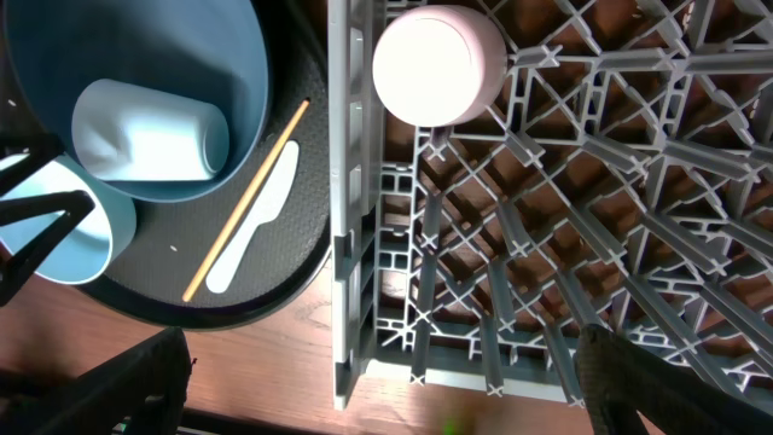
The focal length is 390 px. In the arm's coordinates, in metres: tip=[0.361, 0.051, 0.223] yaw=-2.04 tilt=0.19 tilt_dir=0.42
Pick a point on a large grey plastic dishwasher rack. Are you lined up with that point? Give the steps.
Large grey plastic dishwasher rack: at (707, 222)
Where the gripper would land: (427, 171)
Offset right in the image ≈ 0.200 m
Offset up in the image ≈ -0.027 m
Image right, in the arm's axes = (cos(yaw), sin(yaw)) = (cos(-2.04), sin(-2.04)) = (-0.452, -0.892)
Image up, in the arm's axes = (-sin(yaw), cos(yaw)) = (0.892, -0.452)
Move = offset right * image right + offset up * image up = 0.200 * (-0.452, -0.892) + (-0.027) * (0.892, -0.452) = (-0.114, -0.166) m
Goal = tip + move = (0.361, 0.051) + (-0.114, -0.166) = (0.247, -0.115) m
Distance to move = sqrt((-0.114)^2 + (-0.166)^2) = 0.201 m
Lined up (within 0.02 m)? 0.201 >= 0.02, so no
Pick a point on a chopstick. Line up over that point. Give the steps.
Chopstick: at (256, 183)
Where the gripper would land: (427, 171)
Offset right in the image ≈ -0.145 m
Offset up in the image ≈ -0.014 m
Image right, in the arm's axes = (cos(yaw), sin(yaw)) = (cos(-2.04), sin(-2.04)) = (-0.452, -0.892)
Image up, in the arm's axes = (-sin(yaw), cos(yaw)) = (0.892, -0.452)
Move = offset right * image right + offset up * image up = -0.145 * (-0.452, -0.892) + (-0.014) * (0.892, -0.452) = (0.053, 0.136) m
Goal = tip + move = (0.361, 0.051) + (0.053, 0.136) = (0.414, 0.187) m
Distance to move = sqrt(0.053^2 + 0.136^2) = 0.146 m
Already lined up (within 0.02 m)? 0.146 >= 0.02, so no
